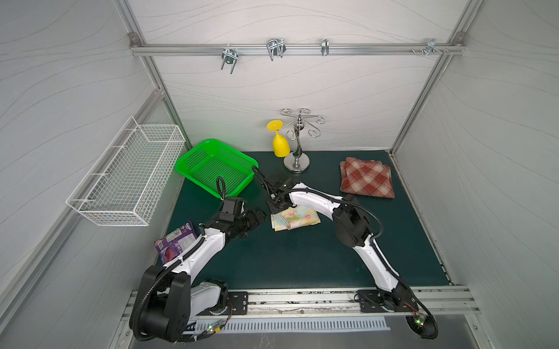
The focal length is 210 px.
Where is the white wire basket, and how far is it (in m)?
(143, 159), 0.769 m
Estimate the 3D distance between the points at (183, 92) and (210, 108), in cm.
13.5
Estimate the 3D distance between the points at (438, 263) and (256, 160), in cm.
89.7
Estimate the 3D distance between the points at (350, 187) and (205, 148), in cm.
79.2
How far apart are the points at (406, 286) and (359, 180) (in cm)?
50.7
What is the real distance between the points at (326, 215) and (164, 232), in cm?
77.7
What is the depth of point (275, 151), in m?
1.061
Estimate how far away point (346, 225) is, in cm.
57.0
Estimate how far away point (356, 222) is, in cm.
61.5
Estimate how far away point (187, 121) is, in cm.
110.4
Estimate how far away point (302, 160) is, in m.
1.174
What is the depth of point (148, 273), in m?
0.424
